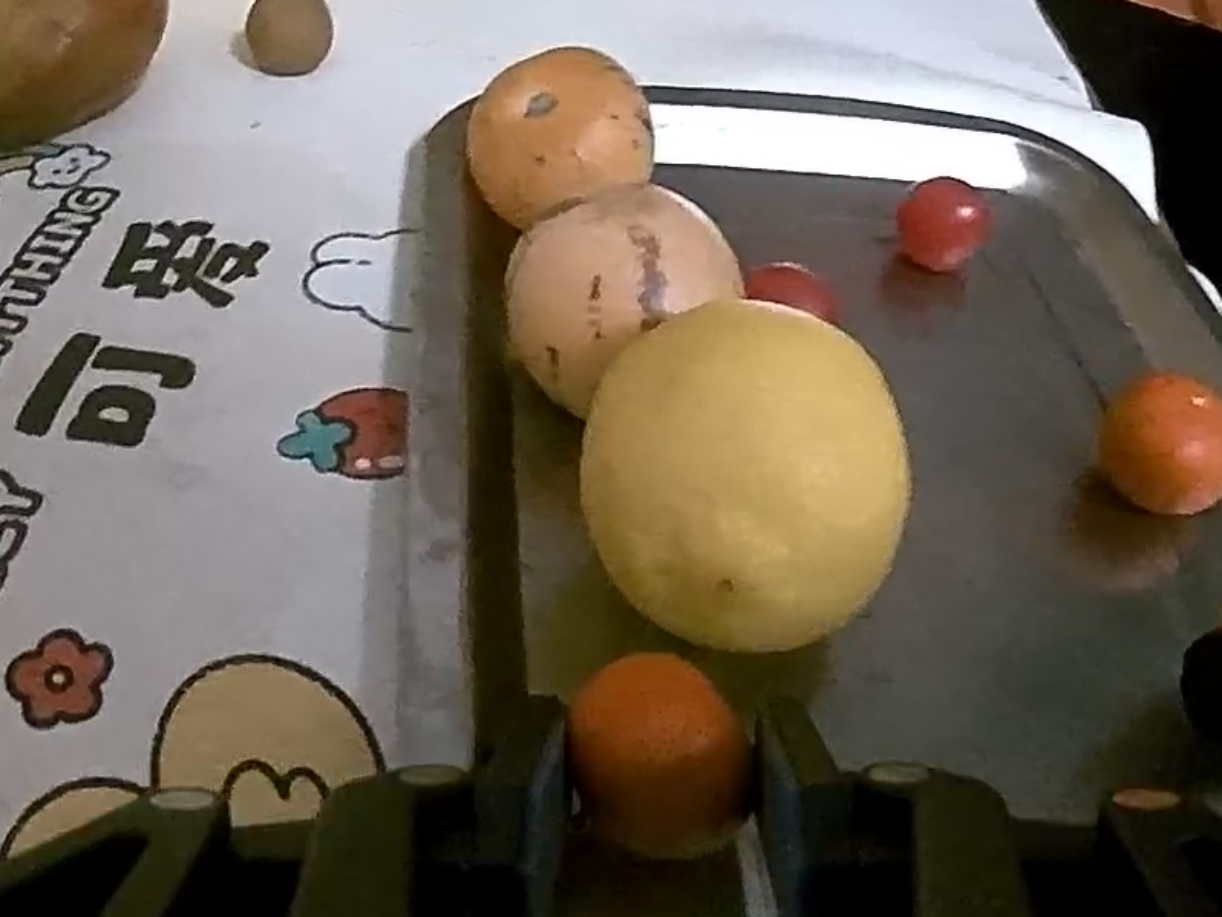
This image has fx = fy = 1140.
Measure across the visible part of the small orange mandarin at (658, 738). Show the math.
Real span: about 2.8 cm
Opposite edges: (658, 652), (658, 861)
Span in pixels = 861 - 652 = 209 px
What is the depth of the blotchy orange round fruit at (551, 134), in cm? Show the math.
Real span: about 4.6 cm
Opposite edges: (467, 167), (644, 98)
Span in pixels = sqrt((644 - 467)^2 + (167 - 98)^2) = 190 px
Distance from the camera = focal length * real span / span in pixels = 1140 * 4.6 / 190 = 27.6 cm
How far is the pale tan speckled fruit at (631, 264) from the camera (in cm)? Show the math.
Real span: about 4.8 cm
Opposite edges: (511, 358), (701, 210)
Span in pixels = sqrt((701 - 511)^2 + (358 - 210)^2) = 241 px
Distance from the camera = focal length * real span / span in pixels = 1140 * 4.8 / 241 = 22.7 cm
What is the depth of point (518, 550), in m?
0.208
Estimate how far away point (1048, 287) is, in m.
0.303
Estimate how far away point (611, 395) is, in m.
0.182
